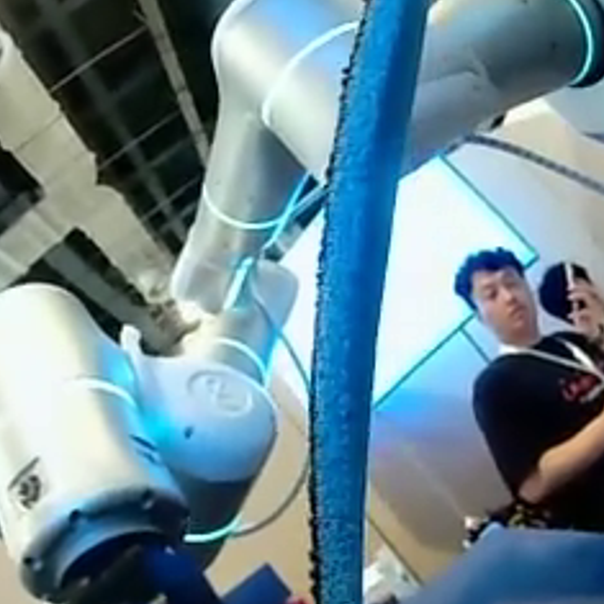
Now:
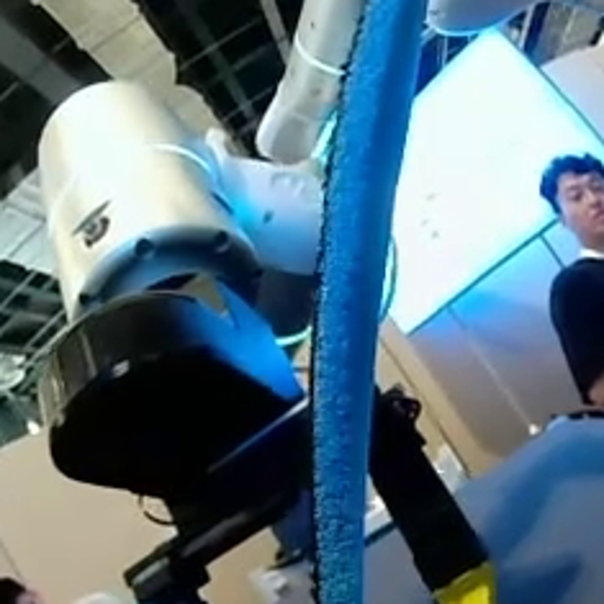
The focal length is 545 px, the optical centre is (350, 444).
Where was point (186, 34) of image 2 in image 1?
[105, 132]
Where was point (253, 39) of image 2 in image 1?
[171, 134]
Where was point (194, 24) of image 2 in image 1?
[113, 121]
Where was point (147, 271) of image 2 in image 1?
[82, 537]
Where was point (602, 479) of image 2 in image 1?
[536, 602]
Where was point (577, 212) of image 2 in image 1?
[493, 309]
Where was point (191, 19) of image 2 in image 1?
[110, 116]
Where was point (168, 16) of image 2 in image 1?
[88, 114]
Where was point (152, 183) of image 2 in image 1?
[79, 436]
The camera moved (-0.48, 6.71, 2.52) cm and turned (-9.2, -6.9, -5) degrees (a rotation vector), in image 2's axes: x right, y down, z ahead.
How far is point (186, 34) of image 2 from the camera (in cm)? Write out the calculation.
Match in image 1: (105, 132)
Lens distortion: too large to triangulate
Depth ≈ 380.5 cm
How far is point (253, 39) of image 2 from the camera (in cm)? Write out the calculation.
Match in image 1: (171, 134)
Lens distortion: too large to triangulate
Depth ≈ 424.8 cm
